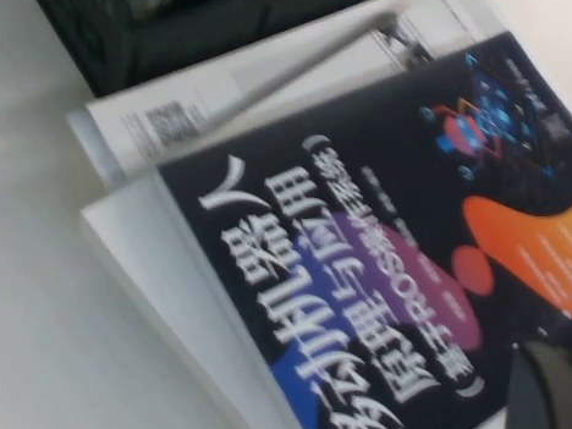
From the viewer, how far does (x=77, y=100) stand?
44.5 cm

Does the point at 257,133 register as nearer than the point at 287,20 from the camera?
Yes

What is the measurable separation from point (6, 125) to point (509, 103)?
296 millimetres

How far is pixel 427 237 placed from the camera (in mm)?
387

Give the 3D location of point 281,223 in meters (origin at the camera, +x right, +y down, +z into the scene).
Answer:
(-0.002, 0.004, 0.361)

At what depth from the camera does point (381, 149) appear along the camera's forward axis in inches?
15.85

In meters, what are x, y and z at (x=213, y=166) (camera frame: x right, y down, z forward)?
(-0.036, -0.023, 0.362)

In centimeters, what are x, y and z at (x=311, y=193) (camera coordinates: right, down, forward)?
(1.3, -1.1, 37.4)

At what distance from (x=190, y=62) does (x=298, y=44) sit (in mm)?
71

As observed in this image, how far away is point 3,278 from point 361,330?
0.618ft

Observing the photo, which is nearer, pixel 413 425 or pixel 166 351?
pixel 413 425

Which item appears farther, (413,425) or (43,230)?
(43,230)

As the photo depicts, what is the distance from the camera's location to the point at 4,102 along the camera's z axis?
430mm

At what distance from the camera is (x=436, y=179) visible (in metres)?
0.406

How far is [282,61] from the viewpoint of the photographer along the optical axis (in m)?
0.440

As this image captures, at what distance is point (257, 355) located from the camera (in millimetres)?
333

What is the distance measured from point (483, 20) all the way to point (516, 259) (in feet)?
0.609

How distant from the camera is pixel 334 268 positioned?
0.359 m

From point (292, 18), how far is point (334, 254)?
0.159 metres

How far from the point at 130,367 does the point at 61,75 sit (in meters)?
0.184

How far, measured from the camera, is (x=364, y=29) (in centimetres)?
46.5
